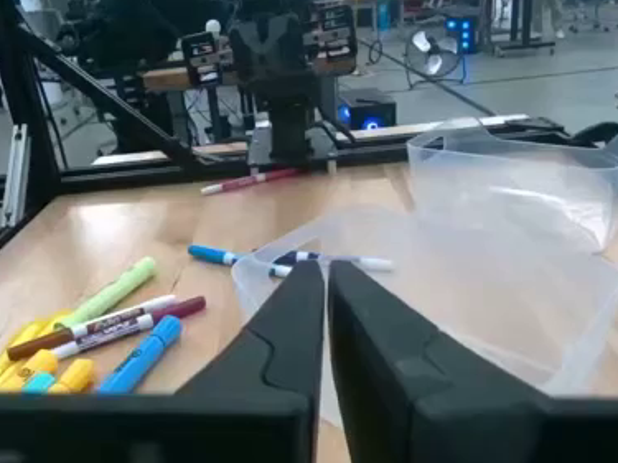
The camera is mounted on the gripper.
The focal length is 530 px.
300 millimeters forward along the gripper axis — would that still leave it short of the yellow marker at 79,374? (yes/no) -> no
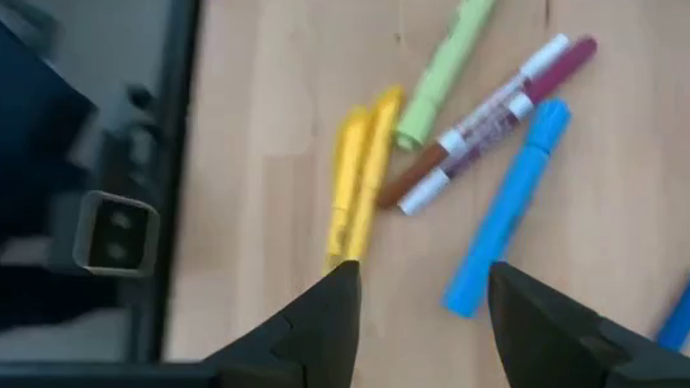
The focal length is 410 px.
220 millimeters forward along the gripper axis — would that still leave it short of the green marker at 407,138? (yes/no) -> no
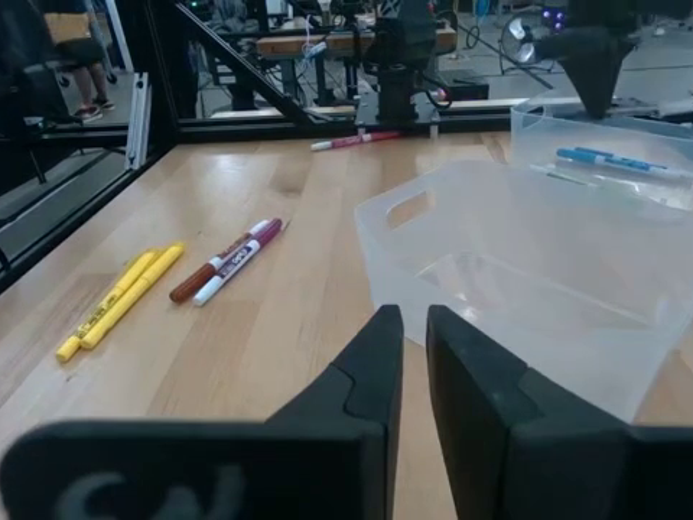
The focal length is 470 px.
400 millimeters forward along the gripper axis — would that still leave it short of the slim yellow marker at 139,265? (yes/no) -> no
